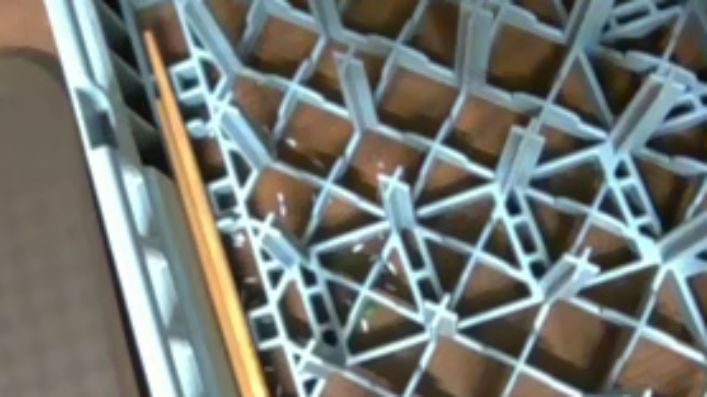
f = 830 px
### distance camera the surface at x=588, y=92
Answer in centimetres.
40.3 cm

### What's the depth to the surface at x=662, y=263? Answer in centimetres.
37.8 cm

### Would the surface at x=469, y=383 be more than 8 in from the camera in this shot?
yes

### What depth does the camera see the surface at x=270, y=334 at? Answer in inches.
15.6 in

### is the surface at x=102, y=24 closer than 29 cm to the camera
no

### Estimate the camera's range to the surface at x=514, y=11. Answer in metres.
0.406 m

